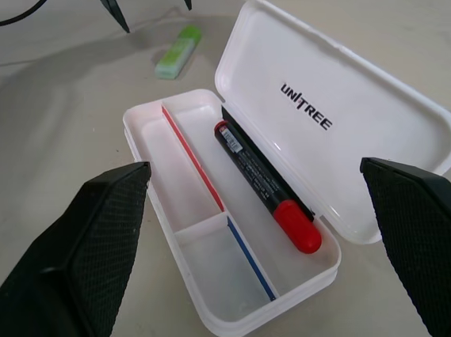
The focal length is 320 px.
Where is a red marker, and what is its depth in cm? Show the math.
Location: (267, 187)
Endpoints: (258, 194), (276, 180)
Size in the image = sqrt((276 - 258)^2 + (194 - 180)^2) = 23 px
Physical size: about 1.6 cm
Distance = focal length * physical size / size in the image = 320 * 1.6 / 23 = 22.3 cm
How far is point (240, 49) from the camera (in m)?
0.273
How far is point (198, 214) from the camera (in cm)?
21.4
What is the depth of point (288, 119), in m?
0.231
